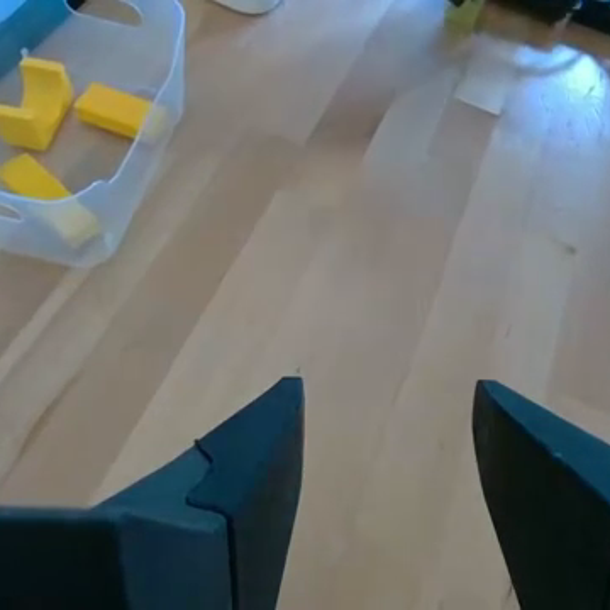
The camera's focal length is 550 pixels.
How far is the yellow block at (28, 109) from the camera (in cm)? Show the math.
Actual size ≈ 6.8 cm
Opposite edges: (12, 142), (53, 61)
Apparent size = √((53 - 12)² + (142 - 61)²) = 91 px
Distance from the camera = focal length × actual size / apparent size = 550 × 6.8 / 91 = 41.1 cm
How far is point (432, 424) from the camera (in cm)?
35.1
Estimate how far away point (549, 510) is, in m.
0.074
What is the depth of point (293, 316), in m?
0.372
